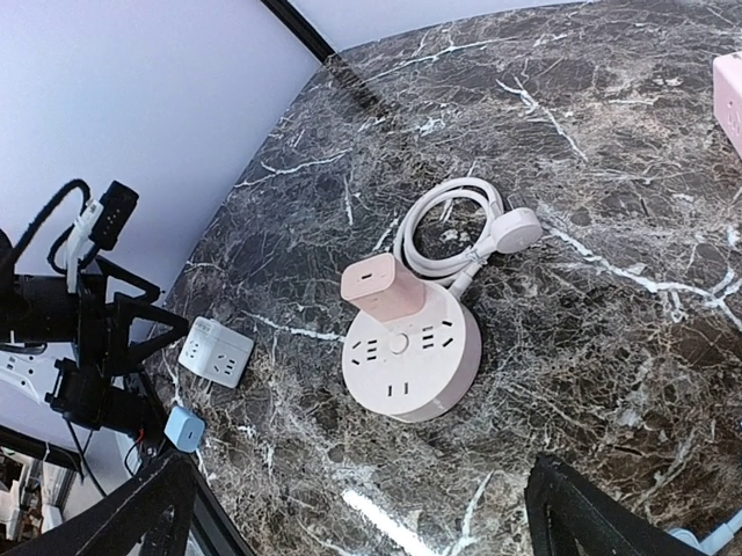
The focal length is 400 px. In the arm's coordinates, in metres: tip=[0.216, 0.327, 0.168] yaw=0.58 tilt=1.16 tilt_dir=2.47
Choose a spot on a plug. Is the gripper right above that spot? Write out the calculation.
Plug: at (377, 284)
Spot straight below the gripper: (518, 492)
Error right in the image ≈ -0.052 m
Error up in the image ≈ 0.131 m
Image right, in the arm's axes = (cos(yaw), sin(yaw)) = (cos(0.58), sin(0.58)) = (0.836, 0.548)
Image up, in the arm's axes = (-sin(yaw), cos(yaw)) = (-0.548, 0.836)
Move = error right * image right + error up * image up = -0.052 * (0.836, 0.548) + 0.131 * (-0.548, 0.836) = (-0.115, 0.081) m
Target = tip + move = (0.216, 0.327) + (-0.115, 0.081) = (0.101, 0.408) m
Length of the move = sqrt((-0.115)^2 + 0.081^2) = 0.141 m
Lined up (within 0.02 m)? 0.141 >= 0.02, so no
